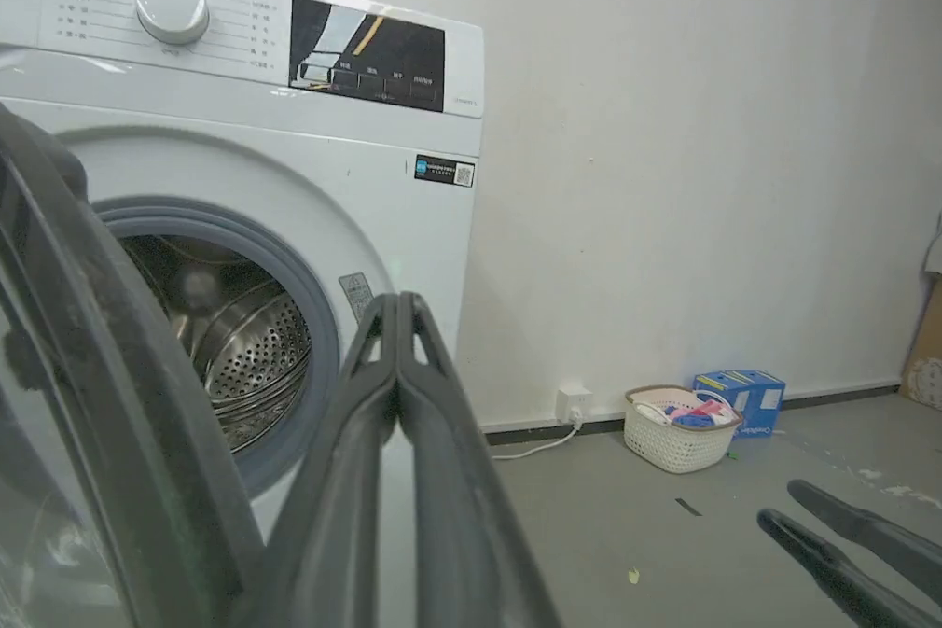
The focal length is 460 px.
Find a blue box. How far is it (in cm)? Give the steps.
Pixel: (750, 388)
Edge pixels: (738, 369), (738, 437)
Size in pixels = 437 - 369 = 68 px
Real size ≈ 20.9 cm
Distance = focal length · real size / size in pixels = 460 · 20.9 / 68 = 141.4 cm
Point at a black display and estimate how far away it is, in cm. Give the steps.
Pixel: (364, 55)
Edge pixels: (291, 41), (443, 67)
Size in pixels = √((443 - 291)² + (67 - 41)²) = 154 px
Real size ≈ 14.5 cm
Distance = focal length · real size / size in pixels = 460 · 14.5 / 154 = 43.3 cm
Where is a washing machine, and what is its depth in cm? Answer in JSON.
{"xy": [148, 153], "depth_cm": 38.9}
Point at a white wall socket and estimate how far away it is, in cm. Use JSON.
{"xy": [575, 397], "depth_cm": 128.7}
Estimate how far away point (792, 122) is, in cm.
129.5
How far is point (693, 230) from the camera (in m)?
1.293
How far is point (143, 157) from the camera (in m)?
0.388
